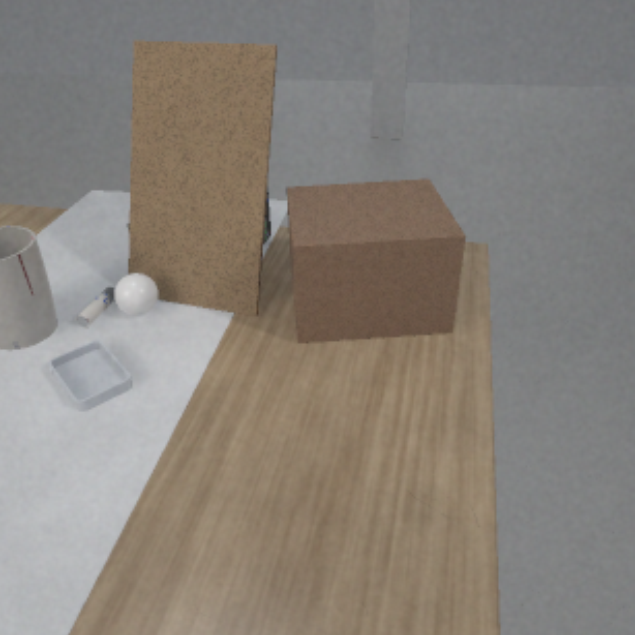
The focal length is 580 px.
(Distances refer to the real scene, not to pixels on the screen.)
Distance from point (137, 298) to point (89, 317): 1.9 inches
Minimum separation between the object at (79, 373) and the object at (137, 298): 1.6 inches
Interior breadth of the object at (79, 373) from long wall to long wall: 1.7 inches
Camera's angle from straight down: 54°
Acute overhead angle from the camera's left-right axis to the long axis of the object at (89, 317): 74°
